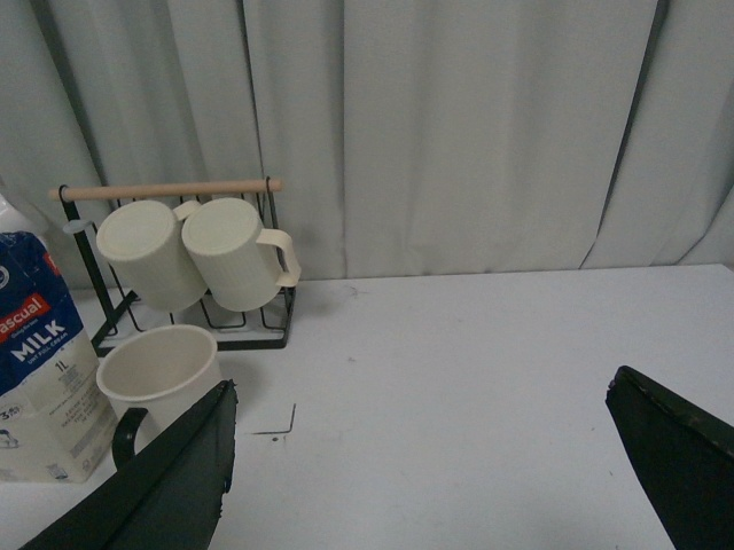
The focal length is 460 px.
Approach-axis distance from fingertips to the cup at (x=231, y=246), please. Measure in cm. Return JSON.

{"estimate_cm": 30.4}

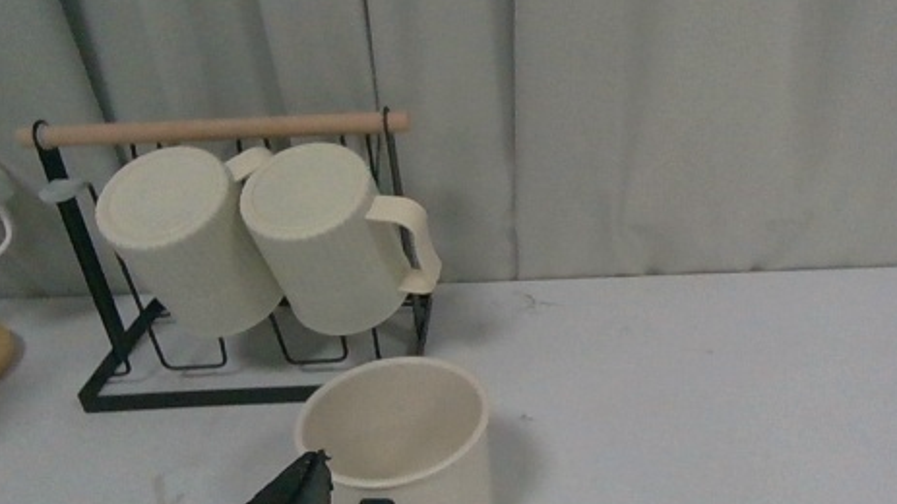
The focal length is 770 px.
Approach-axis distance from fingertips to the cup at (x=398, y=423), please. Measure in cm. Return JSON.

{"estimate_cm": 26.4}

